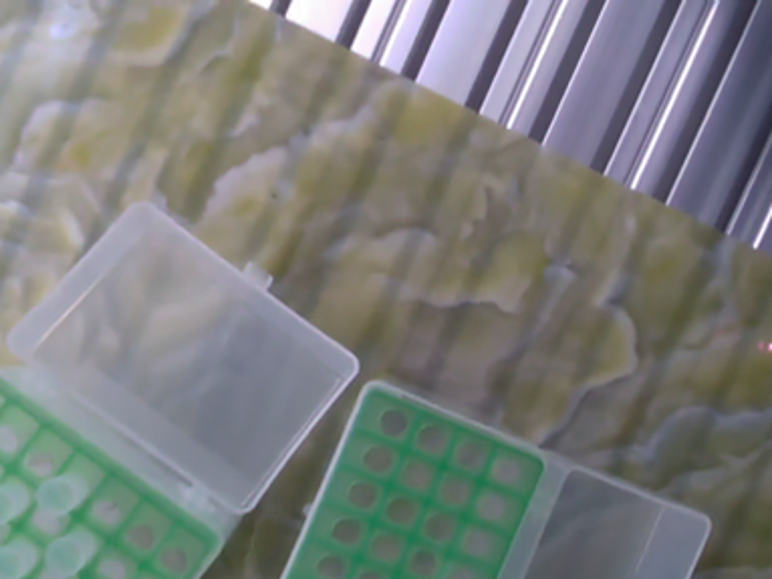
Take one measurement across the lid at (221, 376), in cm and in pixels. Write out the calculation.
True size ≈ 15.6 cm
Opposite edges: (75, 268), (304, 437)
Apparent size = √((304 - 75)² + (437 - 268)²) = 285 px
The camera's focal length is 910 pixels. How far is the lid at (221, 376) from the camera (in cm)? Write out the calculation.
Distance from the camera = focal length × true size / apparent size = 910 × 15.6 / 285 = 49.8 cm
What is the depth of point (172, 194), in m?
0.506
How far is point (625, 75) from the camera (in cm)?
52.4
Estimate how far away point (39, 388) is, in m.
0.382
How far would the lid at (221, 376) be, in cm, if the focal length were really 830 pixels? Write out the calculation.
Distance from the camera = focal length × true size / apparent size = 830 × 15.6 / 285 = 45.4 cm
